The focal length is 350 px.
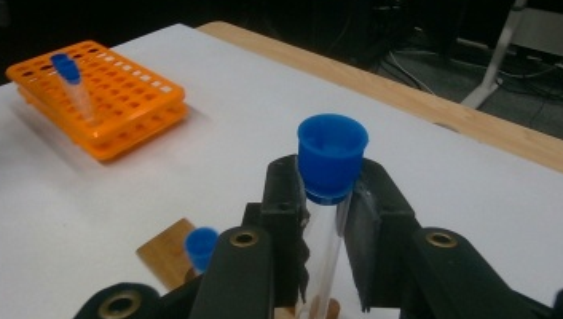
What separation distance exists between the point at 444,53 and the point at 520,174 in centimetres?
147.6

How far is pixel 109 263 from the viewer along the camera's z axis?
296mm

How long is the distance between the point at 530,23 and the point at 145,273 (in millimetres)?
1720

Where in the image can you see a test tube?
(324, 216)

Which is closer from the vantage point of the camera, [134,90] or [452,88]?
[134,90]

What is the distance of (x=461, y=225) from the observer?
0.313 m

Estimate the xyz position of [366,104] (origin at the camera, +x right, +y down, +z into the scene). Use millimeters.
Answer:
(114, -74, 468)

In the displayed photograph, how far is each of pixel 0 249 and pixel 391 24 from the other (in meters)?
1.958

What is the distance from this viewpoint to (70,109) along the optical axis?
395mm

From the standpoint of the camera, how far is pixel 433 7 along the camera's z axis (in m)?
1.814

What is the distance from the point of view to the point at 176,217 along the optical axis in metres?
0.333

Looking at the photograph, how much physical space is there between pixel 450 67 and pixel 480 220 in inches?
70.13

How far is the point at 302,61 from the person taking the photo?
2.005ft

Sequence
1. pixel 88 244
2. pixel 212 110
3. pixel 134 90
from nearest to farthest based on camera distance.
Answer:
pixel 88 244
pixel 134 90
pixel 212 110

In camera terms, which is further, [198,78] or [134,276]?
[198,78]

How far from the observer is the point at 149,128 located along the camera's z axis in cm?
40.9

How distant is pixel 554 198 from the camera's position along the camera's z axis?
0.332 metres

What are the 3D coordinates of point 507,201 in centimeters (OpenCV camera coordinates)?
(22.2, 4.1, 33.2)
